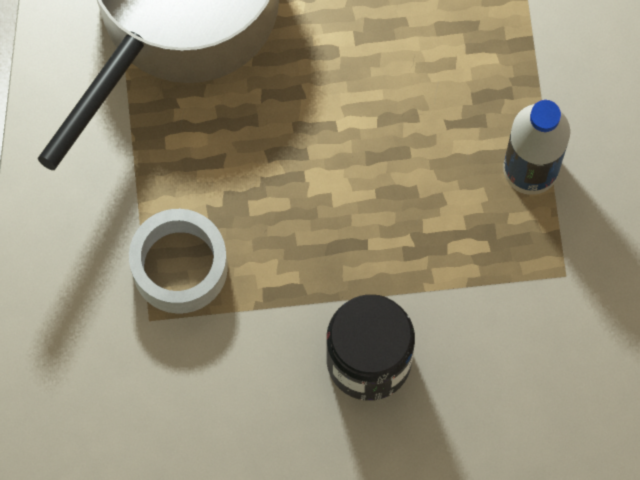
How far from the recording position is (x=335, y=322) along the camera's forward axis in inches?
100.40

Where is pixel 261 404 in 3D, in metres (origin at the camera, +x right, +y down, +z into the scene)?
(-0.061, 0.171, 2.652)

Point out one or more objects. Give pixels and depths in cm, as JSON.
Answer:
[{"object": "bottle", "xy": [536, 147], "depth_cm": 257.1}]

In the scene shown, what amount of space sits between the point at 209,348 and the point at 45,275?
0.191 m

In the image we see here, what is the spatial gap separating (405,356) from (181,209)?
0.296m

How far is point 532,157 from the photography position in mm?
2584

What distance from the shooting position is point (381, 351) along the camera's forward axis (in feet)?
8.341

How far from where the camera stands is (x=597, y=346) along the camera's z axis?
2.668 m

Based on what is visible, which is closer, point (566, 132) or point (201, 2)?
point (566, 132)

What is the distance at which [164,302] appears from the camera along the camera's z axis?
2.637 m

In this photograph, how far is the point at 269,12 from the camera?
2684mm

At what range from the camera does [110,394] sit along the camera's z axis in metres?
2.655

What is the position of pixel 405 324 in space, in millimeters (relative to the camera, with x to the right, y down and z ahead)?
(86, 85, 2550)

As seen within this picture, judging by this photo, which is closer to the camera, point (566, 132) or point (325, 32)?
point (566, 132)

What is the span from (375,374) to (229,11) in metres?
0.467

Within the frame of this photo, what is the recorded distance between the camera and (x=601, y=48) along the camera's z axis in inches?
108.39

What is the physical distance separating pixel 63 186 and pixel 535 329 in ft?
1.716
